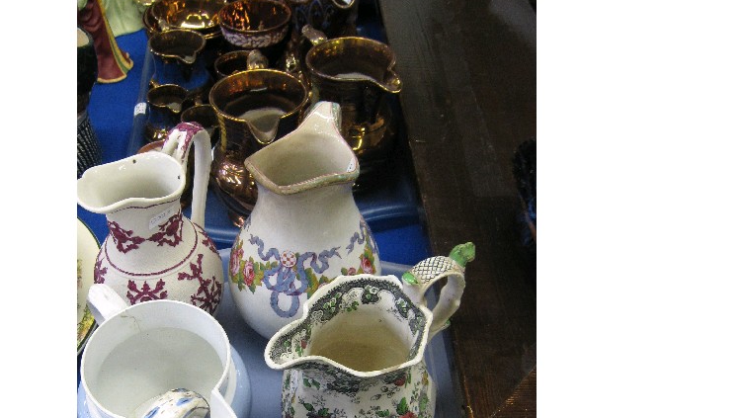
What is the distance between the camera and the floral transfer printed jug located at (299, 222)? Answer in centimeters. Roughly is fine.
69 cm
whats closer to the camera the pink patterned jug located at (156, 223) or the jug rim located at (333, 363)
the jug rim
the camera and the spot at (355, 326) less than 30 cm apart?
no
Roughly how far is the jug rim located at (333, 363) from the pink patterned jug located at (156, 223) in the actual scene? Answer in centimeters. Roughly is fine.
20 cm
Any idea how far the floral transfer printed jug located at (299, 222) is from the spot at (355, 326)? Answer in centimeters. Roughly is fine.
10 cm
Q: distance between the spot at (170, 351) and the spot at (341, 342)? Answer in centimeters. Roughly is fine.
14 cm
